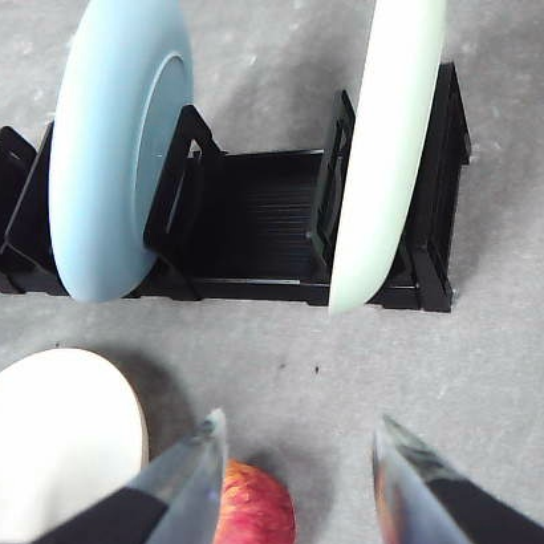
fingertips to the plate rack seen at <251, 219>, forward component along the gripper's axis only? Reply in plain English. About 32.3 cm.
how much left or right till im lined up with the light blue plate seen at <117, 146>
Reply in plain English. Roughly 8.9 cm left for the light blue plate seen at <117, 146>.
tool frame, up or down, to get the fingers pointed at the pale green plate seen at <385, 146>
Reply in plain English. For pointing at the pale green plate seen at <385, 146>, the required vertical shift in the gripper's own frame is up.
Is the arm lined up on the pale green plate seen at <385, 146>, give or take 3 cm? no
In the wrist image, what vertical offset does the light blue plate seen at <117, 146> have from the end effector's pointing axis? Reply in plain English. 4.4 cm up in the tool frame.
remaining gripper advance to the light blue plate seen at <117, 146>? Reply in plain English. 19.1 cm or so.
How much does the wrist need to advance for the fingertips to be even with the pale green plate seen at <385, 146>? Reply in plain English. Approximately 11.8 cm.
